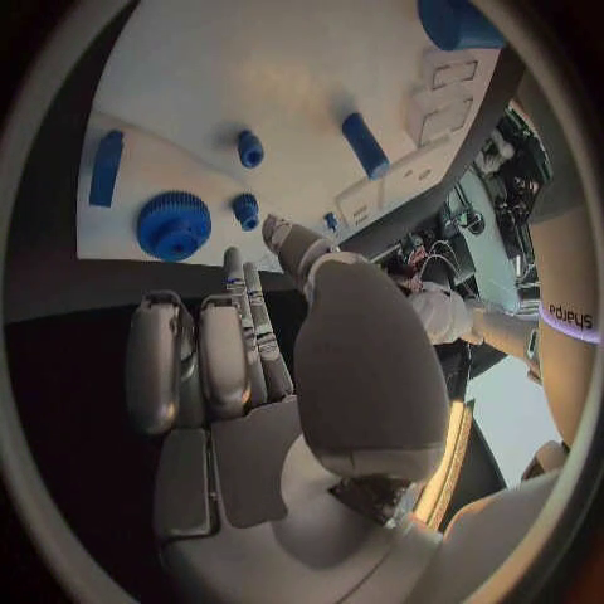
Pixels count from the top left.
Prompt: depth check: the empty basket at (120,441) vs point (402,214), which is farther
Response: I can't see the empty basket here.

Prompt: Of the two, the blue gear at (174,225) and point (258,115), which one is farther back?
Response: The blue gear at (174,225)

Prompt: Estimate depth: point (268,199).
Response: About 5.7 in

